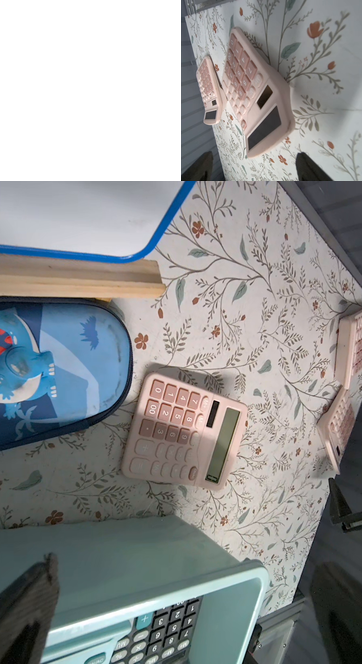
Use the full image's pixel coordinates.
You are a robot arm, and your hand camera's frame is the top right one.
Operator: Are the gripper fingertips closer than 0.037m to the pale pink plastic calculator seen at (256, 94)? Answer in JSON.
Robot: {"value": false}
